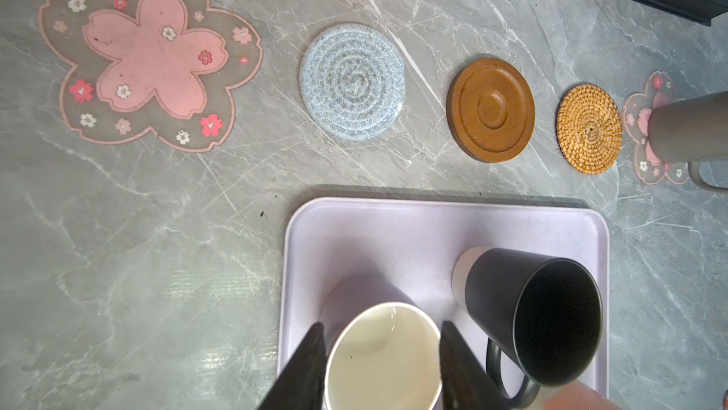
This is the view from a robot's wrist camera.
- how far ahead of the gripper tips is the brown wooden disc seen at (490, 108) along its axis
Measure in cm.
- 26.3 centimeters
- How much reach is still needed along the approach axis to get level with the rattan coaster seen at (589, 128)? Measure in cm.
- 29.3 centimeters
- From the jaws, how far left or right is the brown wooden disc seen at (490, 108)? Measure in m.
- Right: 0.126 meters
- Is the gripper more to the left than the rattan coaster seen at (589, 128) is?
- Yes
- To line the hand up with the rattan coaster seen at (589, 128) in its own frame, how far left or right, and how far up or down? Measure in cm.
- Right: 26.9 centimeters / down: 3.3 centimeters
